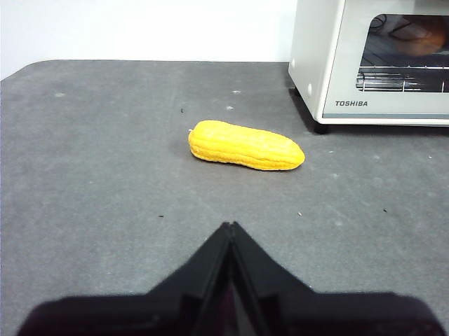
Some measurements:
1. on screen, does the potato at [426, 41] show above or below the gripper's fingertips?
above
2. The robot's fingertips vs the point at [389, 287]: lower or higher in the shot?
higher
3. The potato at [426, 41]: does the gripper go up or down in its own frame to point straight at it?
up
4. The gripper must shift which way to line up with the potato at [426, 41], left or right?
right
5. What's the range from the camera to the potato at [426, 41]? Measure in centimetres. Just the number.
36.2
